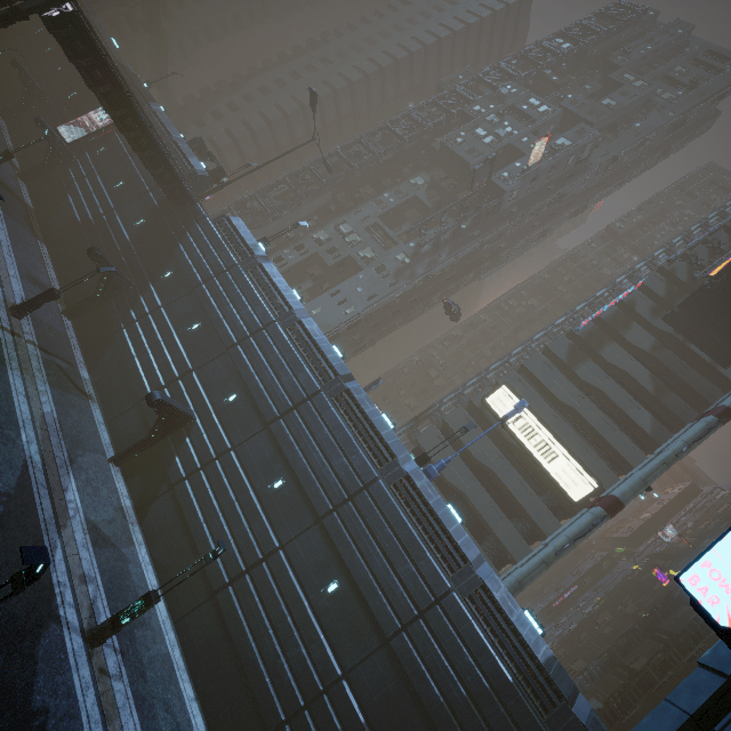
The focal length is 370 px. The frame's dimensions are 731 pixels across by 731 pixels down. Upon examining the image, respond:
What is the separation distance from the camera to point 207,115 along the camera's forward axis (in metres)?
59.0

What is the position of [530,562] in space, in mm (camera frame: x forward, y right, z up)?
(19422, 8770, -10470)

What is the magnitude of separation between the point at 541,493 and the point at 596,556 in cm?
2626

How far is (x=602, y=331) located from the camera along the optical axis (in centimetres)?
3378

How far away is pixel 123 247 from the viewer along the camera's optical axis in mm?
28141

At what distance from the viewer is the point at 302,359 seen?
23.0 m

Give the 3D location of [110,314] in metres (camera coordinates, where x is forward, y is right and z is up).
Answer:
(25.48, -17.80, 3.54)

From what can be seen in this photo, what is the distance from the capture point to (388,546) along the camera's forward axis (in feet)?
58.1

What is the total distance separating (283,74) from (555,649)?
289 feet

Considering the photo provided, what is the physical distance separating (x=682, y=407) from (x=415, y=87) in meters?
66.7

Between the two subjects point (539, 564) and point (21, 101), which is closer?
point (539, 564)

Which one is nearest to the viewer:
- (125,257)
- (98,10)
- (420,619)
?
(420,619)

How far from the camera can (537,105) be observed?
47750mm

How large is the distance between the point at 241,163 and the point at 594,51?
5641 centimetres

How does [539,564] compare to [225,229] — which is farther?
[225,229]

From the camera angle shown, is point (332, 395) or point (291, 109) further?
point (291, 109)

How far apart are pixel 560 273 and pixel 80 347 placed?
7363cm

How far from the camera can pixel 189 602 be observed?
17.8m

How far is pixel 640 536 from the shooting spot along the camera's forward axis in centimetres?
4553

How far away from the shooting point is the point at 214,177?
34.8 m

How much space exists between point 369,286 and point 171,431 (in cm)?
2709

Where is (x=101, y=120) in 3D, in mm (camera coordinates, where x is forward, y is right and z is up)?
(35844, -25931, 24027)

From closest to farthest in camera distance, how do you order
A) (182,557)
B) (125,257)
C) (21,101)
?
1. (182,557)
2. (125,257)
3. (21,101)
